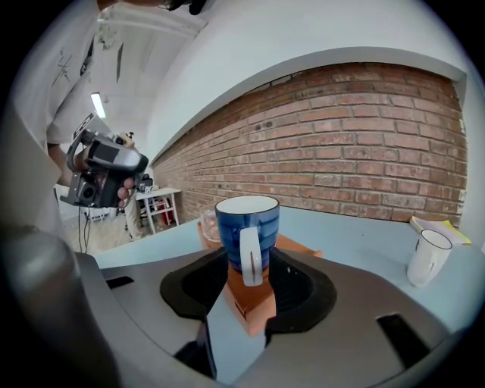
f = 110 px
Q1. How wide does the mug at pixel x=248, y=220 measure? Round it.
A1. 6 centimetres.

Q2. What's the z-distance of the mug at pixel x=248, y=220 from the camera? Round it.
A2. 11 centimetres.

